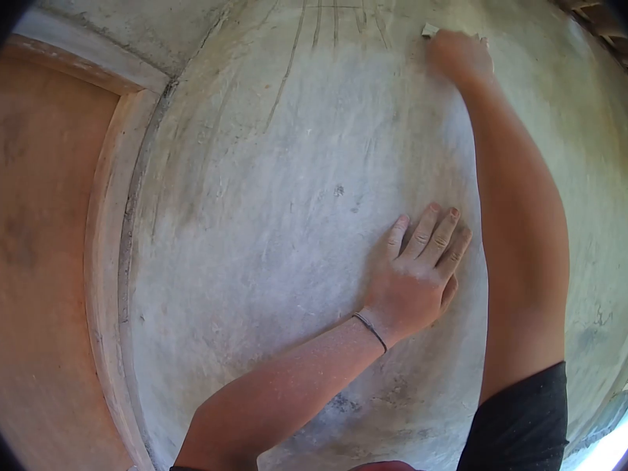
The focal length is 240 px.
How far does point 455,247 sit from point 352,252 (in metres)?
0.113

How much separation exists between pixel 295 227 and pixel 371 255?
0.093 meters

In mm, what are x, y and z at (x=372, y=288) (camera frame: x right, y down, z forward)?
(61, 55, 242)

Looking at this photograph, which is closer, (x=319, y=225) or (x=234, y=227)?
(x=319, y=225)

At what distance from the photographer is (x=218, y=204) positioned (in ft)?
0.996

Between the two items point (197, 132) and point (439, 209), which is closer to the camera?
point (439, 209)

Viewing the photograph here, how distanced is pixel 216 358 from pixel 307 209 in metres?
0.263

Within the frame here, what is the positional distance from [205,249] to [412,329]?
0.277 metres

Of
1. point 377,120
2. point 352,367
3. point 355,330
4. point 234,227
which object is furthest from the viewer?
point 234,227

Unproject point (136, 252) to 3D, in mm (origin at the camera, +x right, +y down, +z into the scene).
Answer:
(-317, 28, 347)

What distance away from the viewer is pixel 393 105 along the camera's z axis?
9.77 inches

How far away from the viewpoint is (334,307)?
27.2 cm

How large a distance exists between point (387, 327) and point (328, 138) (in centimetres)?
21.6

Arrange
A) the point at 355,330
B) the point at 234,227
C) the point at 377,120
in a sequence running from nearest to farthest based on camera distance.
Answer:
the point at 355,330 < the point at 377,120 < the point at 234,227

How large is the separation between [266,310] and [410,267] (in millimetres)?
183

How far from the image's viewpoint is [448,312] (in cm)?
23.9

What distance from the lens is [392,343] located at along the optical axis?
0.699ft

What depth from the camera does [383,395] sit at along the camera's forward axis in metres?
0.257

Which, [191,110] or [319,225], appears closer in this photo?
[319,225]

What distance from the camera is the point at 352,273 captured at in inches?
10.46

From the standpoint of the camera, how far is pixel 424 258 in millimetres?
211

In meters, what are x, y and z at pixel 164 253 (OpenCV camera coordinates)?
(-0.238, 0.027, 0.330)

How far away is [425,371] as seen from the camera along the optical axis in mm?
245
